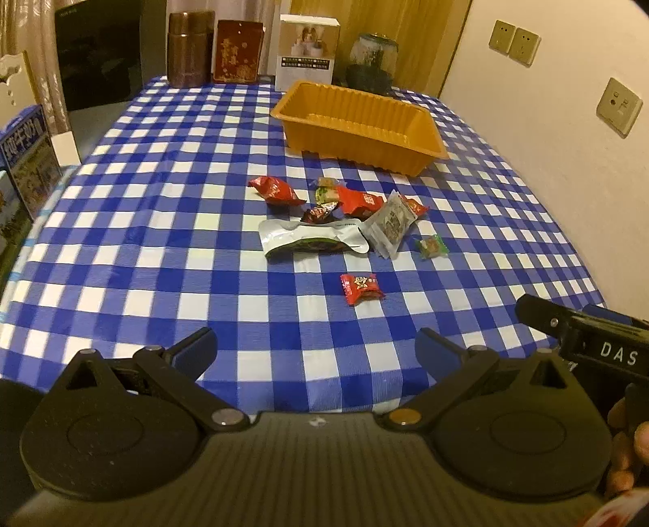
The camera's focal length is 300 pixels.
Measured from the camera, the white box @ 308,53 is 22.7 in away.
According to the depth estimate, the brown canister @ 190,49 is 20.6 in from the camera.
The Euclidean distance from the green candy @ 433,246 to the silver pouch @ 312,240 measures 5.8 in.
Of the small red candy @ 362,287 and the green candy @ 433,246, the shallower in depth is the small red candy.
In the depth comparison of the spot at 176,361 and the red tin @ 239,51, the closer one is the spot at 176,361.
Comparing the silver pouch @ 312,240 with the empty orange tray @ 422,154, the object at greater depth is the empty orange tray.
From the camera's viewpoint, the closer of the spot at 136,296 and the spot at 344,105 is the spot at 136,296.
